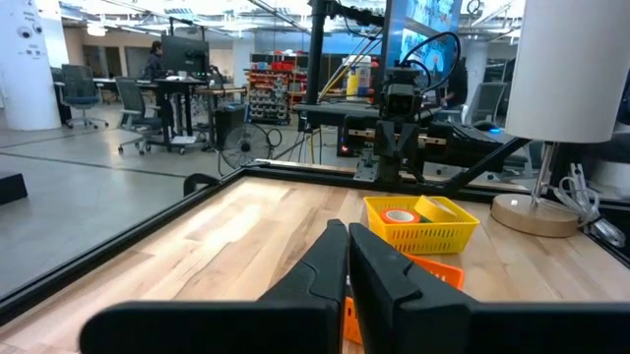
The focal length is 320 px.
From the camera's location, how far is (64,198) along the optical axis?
2500 mm

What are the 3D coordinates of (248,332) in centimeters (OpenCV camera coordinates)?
(-0.8, 1.7, 3.6)

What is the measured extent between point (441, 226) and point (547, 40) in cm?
35.6

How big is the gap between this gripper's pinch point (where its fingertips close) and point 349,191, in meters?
0.488

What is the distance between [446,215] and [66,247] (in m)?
2.219

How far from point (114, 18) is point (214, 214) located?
16.284ft

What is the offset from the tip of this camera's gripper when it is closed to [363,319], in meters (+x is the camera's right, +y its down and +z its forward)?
(0.002, 0.017, -0.027)

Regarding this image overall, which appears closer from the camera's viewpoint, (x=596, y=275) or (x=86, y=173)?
(x=596, y=275)

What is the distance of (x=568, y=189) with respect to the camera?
0.572 m

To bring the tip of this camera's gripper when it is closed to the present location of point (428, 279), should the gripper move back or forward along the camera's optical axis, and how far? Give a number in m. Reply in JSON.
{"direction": "back", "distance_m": 0.043}

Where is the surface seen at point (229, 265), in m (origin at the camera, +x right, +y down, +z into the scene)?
(-0.108, 0.105, 0.389)

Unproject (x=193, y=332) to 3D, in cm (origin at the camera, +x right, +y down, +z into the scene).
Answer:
(-1.4, 1.7, 3.6)

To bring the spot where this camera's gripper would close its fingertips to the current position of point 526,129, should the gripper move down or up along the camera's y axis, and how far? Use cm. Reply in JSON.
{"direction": "up", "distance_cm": 10.5}

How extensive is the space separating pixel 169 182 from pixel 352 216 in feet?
8.739

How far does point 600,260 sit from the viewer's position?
0.398 meters

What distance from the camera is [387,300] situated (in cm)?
6.3

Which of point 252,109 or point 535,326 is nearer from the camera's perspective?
point 535,326

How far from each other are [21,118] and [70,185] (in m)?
1.976

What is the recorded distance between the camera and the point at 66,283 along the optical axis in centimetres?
36.0

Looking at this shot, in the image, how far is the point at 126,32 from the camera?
4.232 m

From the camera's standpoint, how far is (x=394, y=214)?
46.8cm

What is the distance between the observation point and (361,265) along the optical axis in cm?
8.2

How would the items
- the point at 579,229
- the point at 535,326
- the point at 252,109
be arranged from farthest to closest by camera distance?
the point at 252,109 → the point at 579,229 → the point at 535,326

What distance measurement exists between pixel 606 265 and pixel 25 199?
11.086 ft

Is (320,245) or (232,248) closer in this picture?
(320,245)

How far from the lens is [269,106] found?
3721mm

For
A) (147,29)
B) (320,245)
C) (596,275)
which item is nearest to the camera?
(320,245)
